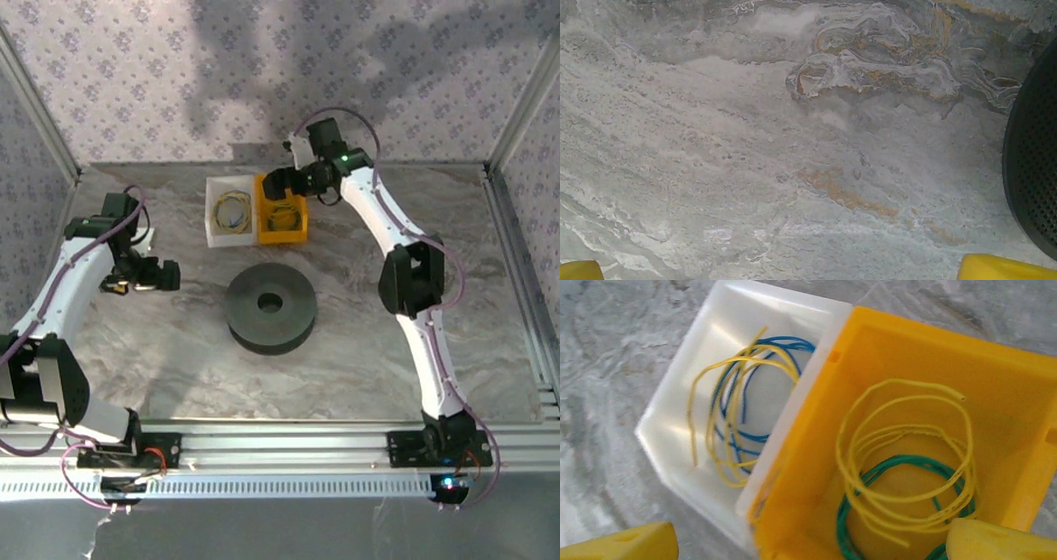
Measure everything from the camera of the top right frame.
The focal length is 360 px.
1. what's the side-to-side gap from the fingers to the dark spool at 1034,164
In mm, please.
164 mm to the right.
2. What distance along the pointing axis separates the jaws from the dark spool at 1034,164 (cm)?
Approximately 12.8 cm.
